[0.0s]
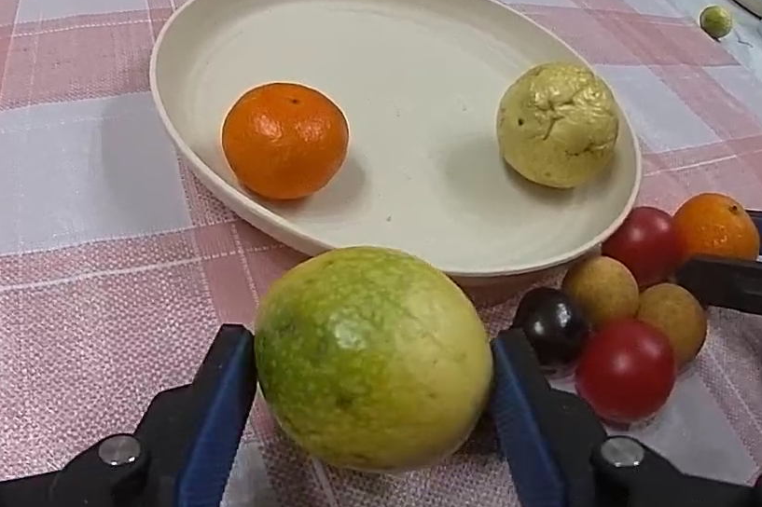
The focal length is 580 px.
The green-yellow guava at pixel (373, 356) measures 4.6 cm across.
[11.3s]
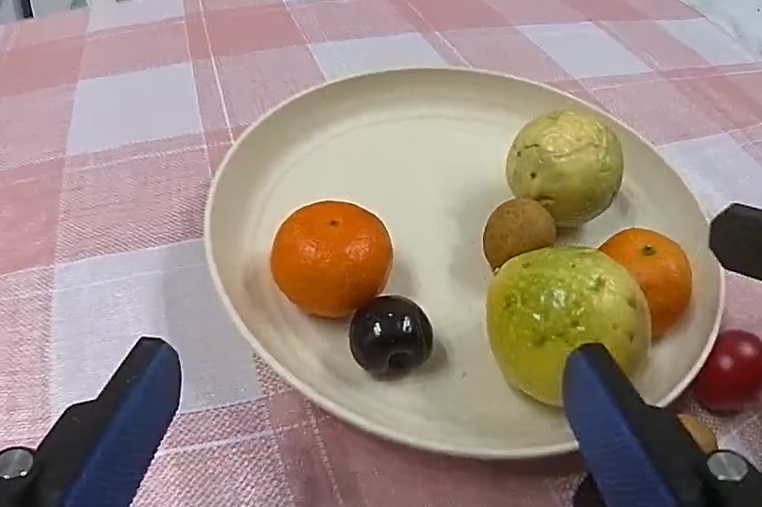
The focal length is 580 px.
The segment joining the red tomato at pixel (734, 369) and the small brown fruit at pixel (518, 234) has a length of 9.1 cm.
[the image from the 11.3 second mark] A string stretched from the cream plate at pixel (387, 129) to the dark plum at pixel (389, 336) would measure 12.7 cm.
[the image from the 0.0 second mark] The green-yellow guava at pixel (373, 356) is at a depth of 9.8 cm.
